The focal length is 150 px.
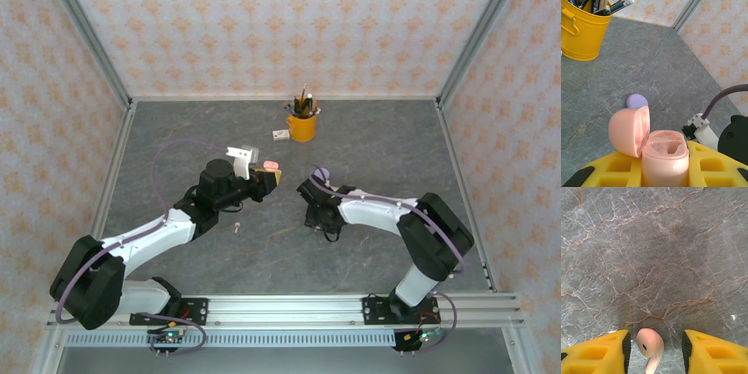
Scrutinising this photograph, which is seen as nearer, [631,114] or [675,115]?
[631,114]

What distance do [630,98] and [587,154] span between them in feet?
0.431

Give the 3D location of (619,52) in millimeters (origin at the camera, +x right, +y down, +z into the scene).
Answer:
(-97, -113, 428)

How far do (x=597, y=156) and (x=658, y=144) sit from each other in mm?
212

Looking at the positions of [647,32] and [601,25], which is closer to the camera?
[601,25]

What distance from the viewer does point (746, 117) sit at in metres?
0.142

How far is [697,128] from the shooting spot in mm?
222

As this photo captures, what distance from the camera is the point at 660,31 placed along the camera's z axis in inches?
25.66

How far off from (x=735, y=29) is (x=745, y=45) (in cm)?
8.0

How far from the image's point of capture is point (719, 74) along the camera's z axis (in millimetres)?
694

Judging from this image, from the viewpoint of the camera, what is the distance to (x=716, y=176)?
5.5cm

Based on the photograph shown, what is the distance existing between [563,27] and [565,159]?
0.726 feet

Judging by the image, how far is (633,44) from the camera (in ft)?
1.602

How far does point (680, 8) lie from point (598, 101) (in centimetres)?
62.8

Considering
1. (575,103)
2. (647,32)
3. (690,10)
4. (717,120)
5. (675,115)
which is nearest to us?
(575,103)

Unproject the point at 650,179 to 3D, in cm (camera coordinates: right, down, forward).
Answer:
(-0.2, 3.4, 6.1)

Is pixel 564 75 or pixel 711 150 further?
pixel 564 75

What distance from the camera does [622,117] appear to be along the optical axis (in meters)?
0.068

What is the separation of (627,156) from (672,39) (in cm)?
65.5

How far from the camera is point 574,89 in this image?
0.971ft

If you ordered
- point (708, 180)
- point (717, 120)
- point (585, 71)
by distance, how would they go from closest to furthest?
point (708, 180) < point (585, 71) < point (717, 120)

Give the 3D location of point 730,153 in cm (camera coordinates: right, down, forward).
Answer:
(6.8, 5.4, 13.2)

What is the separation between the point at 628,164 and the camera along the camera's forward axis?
0.070 meters
